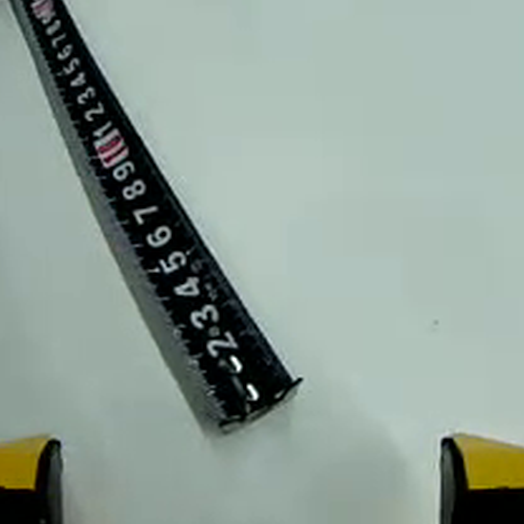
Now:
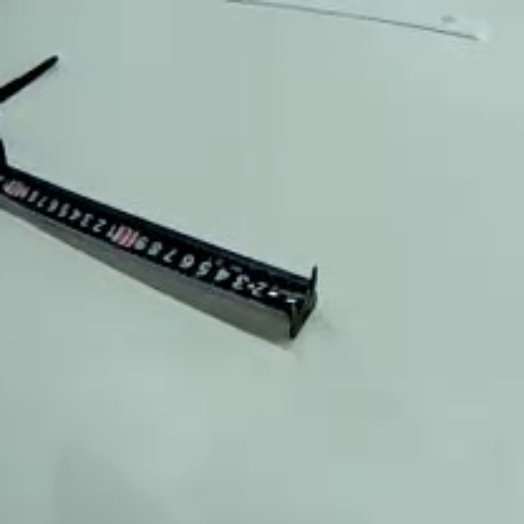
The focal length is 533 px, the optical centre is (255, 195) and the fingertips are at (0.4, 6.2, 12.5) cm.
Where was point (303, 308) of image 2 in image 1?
[270, 409]
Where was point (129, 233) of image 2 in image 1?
[119, 145]
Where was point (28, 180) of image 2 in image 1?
[58, 3]
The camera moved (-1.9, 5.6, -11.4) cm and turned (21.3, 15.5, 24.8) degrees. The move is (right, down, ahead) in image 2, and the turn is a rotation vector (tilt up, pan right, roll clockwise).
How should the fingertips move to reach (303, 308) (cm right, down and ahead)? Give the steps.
In image 1: (270, 409)
Lens distortion: large, but it has little effect on this depth
Corrected for the turn = (270, 409) rotated by (-21.3, -15.5, -24.8) degrees = (276, 689)
Parallax in y = 689 - 308 = 381 px
Pixels from centre = 689 - 195 = 494 px
Depth = (focal length * move down - pixels from centre * move ahead) / parallax = (533 * 5.6 - 494 * (-11.4)) / 381 = (2984.8 - (-5631.6)) / 381 = 8616.4 / 381 = 22.6 cm
Right of the camera = (x - centre x) * depth / focal length = (303 - 255) * 22.6 / 533 = 2.0 cm
Down from the camera = (y - centre y) * depth / focal length = (308 - 195) * 22.6 / 533 = 4.8 cm
Offset = (right, down, depth) - fingertips = (2.0, 4.8, 22.6) - (0.4, 6.2, 12.5) = (1.6, -1.4, 10.1) cm
Would closing now pinch that exact spot? no
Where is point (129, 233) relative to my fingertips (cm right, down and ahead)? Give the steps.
In image 1: (119, 145)
Lens distortion: small
Corrected for the turn = (119, 145) rotated by (-21.3, -15.5, -24.8) degrees = (-24, 459)
Parallax in y = 459 - 233 = 226 px
Pixels from centre = 459 - 195 = 264 px
Depth = (focal length * move down - pixels from centre * move ahead) / parallax = (533 * 5.6 - 264 * (-11.4)) / 226 = (2984.8 - (-3009.6)) / 226 = 5994.4 / 226 = 26.5 cm
Right of the camera = (x - centre x) * depth / focal length = (129 - 255) * 26.5 / 533 = -6.3 cm
Down from the camera = (y - centre y) * depth / focal length = (233 - 195) * 26.5 / 533 = 1.9 cm
Offset = (right, down, depth) - fingertips = (-6.3, 1.9, 26.5) - (0.4, 6.2, 12.5) = (-6.7, -4.3, 14.0) cm
Would closing now pinch that exact spot? no
